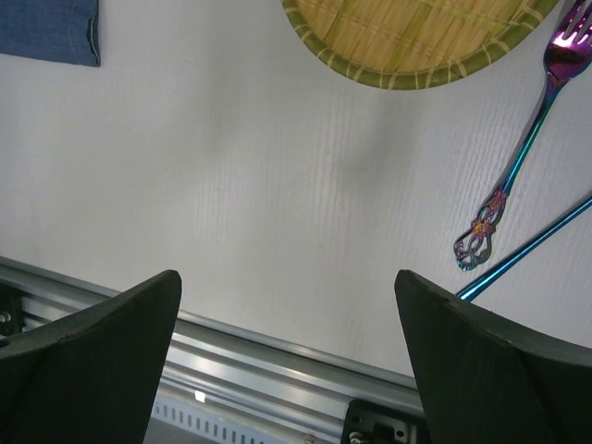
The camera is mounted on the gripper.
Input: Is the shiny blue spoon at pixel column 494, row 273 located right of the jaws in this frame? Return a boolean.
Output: true
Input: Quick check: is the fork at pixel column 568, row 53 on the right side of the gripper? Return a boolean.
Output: true
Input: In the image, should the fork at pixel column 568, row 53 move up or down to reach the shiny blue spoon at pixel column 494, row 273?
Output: down
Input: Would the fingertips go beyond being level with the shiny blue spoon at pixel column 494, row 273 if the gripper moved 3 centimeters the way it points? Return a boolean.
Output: false
